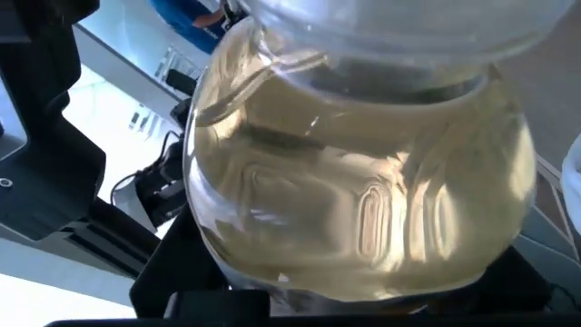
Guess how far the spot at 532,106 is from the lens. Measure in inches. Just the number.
21.6
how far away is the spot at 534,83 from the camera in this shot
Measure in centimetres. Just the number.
57.3
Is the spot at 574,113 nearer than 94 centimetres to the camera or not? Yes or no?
yes
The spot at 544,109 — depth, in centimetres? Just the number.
53.1
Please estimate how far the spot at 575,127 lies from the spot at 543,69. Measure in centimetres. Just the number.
16.2
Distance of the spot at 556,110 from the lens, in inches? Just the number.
20.3
